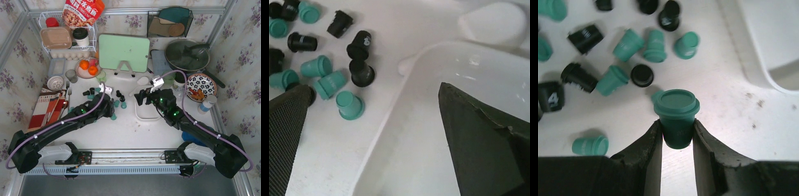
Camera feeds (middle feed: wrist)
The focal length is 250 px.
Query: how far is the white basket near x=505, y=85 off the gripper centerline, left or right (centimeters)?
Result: Right: 17.8 centimeters.
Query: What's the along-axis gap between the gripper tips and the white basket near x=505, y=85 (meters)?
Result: 0.103 meters.
